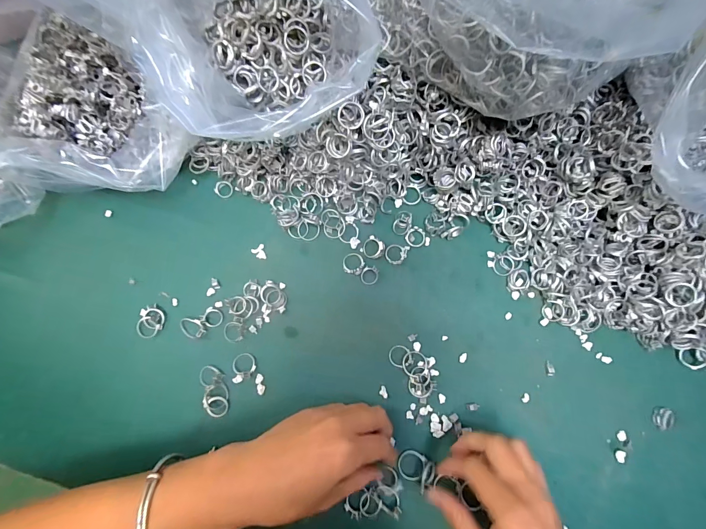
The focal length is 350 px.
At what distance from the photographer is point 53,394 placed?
32.9cm

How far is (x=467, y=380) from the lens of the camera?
32.8 cm

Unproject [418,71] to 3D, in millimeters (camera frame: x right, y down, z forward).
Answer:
(54, -162, 290)

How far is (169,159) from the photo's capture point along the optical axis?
12.67 inches

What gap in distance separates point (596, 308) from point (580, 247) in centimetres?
6.0

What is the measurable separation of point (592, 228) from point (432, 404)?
0.229m

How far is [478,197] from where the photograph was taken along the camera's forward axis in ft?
1.114

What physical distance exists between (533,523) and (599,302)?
0.211 meters

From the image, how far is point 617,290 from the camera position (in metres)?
0.333

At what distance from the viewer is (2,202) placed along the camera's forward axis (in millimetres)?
331

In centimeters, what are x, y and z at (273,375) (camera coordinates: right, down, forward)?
(-7.5, 10.4, 32.6)

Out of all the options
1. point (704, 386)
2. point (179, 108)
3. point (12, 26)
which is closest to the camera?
point (179, 108)

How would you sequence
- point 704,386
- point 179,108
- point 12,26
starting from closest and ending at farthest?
point 179,108, point 12,26, point 704,386

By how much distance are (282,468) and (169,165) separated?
10.85 inches

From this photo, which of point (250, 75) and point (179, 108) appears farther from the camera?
point (250, 75)

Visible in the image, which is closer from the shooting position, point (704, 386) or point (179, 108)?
point (179, 108)

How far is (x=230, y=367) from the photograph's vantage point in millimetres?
324

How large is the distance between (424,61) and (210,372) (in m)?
0.329

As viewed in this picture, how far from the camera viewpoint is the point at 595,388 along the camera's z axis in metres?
0.330

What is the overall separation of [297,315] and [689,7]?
343 millimetres

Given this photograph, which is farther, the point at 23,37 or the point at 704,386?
the point at 704,386

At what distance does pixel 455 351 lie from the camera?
334 millimetres

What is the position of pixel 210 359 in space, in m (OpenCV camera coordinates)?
(-0.134, 0.089, 0.325)
